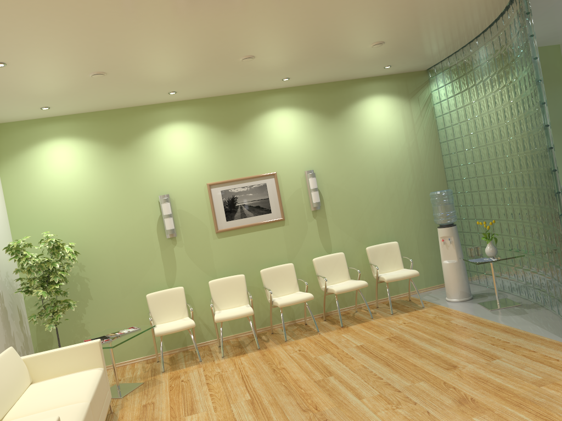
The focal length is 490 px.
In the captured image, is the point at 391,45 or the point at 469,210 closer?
the point at 391,45

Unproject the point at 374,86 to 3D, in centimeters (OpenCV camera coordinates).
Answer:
(140, -187, 731)

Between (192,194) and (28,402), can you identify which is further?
(192,194)

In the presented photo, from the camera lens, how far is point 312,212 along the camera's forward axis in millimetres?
7041

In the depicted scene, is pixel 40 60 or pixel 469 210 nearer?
pixel 40 60

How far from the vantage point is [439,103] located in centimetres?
735

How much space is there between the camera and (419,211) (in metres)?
7.44

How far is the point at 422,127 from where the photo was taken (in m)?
7.49

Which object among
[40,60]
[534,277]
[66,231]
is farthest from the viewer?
[66,231]

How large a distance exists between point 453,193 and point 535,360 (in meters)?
3.58

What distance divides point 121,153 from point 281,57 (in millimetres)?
2526

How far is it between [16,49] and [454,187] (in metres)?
5.96

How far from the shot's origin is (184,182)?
663 centimetres

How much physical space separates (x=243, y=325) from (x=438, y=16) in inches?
179

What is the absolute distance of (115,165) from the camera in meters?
6.42

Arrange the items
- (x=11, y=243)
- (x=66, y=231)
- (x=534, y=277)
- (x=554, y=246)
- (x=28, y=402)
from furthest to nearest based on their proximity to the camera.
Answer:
(x=66, y=231) > (x=534, y=277) > (x=11, y=243) > (x=554, y=246) > (x=28, y=402)

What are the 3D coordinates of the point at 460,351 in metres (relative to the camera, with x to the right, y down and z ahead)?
(1.76, 1.38, 4.76)

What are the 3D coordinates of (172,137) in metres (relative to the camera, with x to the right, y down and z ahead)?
(-1.48, -0.99, 6.60)

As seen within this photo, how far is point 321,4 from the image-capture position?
4.13m

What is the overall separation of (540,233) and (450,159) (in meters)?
2.24

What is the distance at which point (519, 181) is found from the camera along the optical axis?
18.7 ft

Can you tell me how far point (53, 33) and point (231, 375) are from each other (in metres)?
3.70

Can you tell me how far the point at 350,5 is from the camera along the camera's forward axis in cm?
429
